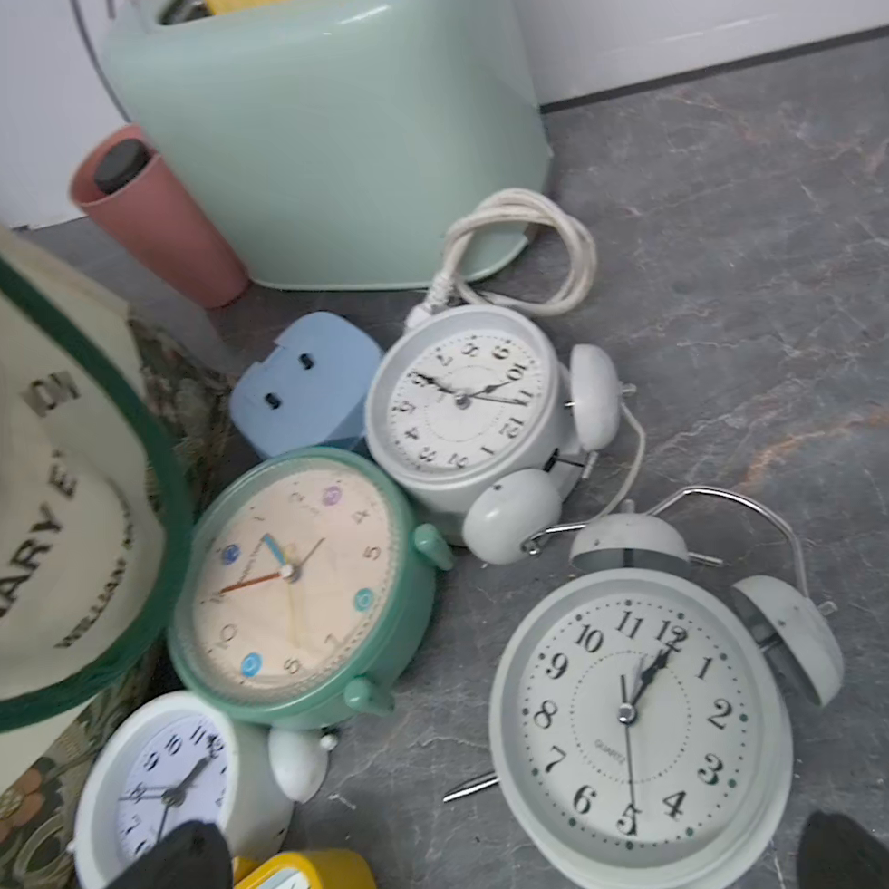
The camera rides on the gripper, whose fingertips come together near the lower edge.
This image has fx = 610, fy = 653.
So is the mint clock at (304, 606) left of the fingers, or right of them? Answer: I'm going with left.
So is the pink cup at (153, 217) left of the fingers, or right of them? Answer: I'm going with left.
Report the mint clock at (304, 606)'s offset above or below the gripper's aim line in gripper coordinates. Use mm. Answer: You'd move 78 millimeters down.
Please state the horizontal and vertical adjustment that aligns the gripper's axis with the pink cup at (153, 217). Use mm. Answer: You'd move 242 millimeters left and 65 millimeters up.
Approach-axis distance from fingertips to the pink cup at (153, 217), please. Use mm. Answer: Around 374 millimeters forward.
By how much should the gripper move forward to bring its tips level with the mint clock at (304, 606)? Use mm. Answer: Approximately 167 millimeters.
